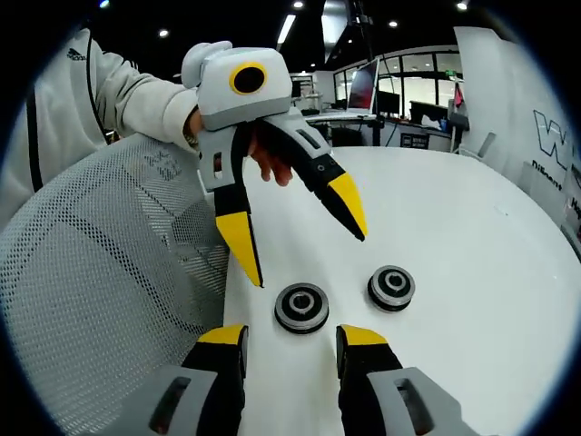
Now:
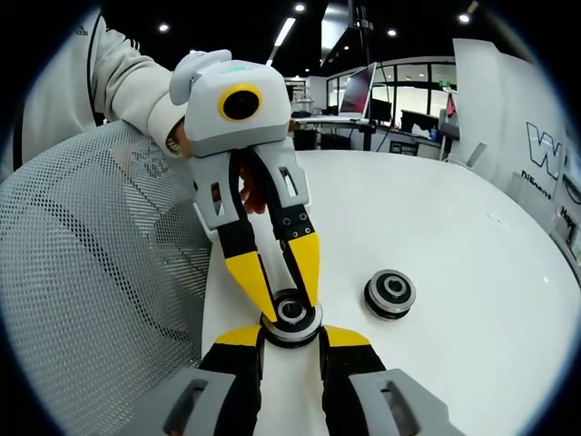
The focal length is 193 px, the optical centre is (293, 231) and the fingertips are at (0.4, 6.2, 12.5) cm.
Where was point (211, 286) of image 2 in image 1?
[230, 283]
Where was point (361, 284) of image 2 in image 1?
[365, 279]
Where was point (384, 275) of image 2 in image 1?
[385, 271]
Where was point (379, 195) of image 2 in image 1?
[385, 191]
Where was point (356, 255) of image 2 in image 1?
[361, 252]
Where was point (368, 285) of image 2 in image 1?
[370, 280]
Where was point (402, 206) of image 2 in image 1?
[408, 202]
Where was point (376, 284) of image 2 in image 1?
[378, 279]
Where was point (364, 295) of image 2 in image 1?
[367, 289]
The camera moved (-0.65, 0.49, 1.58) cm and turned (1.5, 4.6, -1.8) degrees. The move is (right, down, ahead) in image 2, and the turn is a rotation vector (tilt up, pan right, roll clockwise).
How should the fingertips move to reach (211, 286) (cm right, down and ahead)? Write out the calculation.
In image 1: (230, 283)
Lens distortion: small
Corrected for the turn = (230, 283) rotated by (-1.5, -4.6, 1.8) degrees = (210, 288)
Shift in y = 288 - 286 = 2 px, too small to triangulate
Depth by eye ≈ 16.0 cm
Right of the camera ≈ -7.5 cm
Down from the camera ≈ 5.0 cm
From the fingertips = (right, down, depth) - fingertips = (-7.5, 5.0, 16.0) - (0.4, 6.2, 12.5) = (-7.9, -1.2, 3.5) cm
Between the fingers? no
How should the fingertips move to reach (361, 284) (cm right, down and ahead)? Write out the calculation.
In image 1: (365, 279)
Lens distortion: small
Corrected for the turn = (365, 279) rotated by (-1.5, -4.6, 1.8) degrees = (347, 285)
Shift in x = 347 - 361 = -14 px
Pixels from centre = 347 - 293 = 54 px
Depth = (focal length * move right - pixels from centre * move ahead) / shift = (193 * (-0.65) - 54 * 1.58) / (-14) = (-125.45 - 85.32) / (-14) = -210.77 / (-14) = 15.1 cm
Right of the camera ≈ 5.7 cm
Down from the camera ≈ 4.5 cm
From the fingertips = (right, down, depth) - fingertips = (5.7, 4.5, 15.1) - (0.4, 6.2, 12.5) = (5.3, -1.7, 2.6) cm
Between the fingers? no
